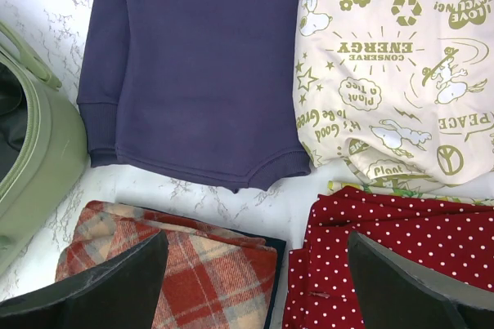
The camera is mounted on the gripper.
- Does the end effector have to travel left to line up with the cream printed cloth at x=410, y=85? Write 1 for yes and 0 for no.
- 0
- How far is the plaid cloth at x=215, y=295 displaced sideways from the gripper fingers? Don't use digits.
- four centimetres to the left
- What is the lateral distance, with direction, from the gripper tips to the navy garment at x=186, y=91? Don't use digits.
- nine centimetres to the left
- Could you estimate how far the plaid cloth at x=215, y=295 is from the camera? Don't use digits.
- thirty-two centimetres
